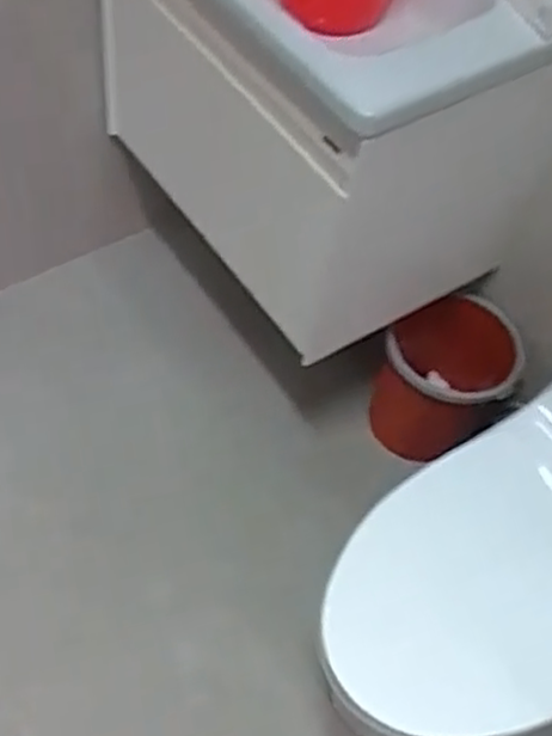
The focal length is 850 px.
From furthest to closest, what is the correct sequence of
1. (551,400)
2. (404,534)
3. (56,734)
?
1. (56,734)
2. (551,400)
3. (404,534)

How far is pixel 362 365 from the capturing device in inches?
68.35

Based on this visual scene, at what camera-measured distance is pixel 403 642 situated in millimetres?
1100

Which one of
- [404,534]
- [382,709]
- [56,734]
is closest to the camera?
[382,709]

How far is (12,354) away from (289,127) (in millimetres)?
846

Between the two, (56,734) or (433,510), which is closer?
(433,510)

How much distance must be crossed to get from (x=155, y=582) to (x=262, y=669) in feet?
0.934

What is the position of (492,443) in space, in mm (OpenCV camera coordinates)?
(319, 116, 1288)

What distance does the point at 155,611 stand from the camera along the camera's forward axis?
1638 millimetres

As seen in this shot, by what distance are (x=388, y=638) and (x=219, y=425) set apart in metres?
0.795

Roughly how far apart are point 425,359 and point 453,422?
0.598 feet

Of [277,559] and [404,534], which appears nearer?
[404,534]

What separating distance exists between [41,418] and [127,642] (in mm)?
500

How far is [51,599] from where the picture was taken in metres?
1.643

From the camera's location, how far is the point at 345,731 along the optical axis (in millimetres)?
1495

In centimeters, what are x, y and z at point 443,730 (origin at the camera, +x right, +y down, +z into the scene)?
(20.4, 44.7, 104.1)

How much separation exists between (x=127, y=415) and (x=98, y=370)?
0.116 meters

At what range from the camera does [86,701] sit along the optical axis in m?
1.555

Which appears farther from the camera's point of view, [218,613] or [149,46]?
[218,613]

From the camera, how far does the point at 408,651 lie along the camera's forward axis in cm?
109.3

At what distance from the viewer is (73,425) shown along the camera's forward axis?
70.00 inches

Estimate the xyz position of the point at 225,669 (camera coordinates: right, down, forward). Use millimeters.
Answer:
(-96, 564, 1547)

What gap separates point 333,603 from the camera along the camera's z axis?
1101 mm
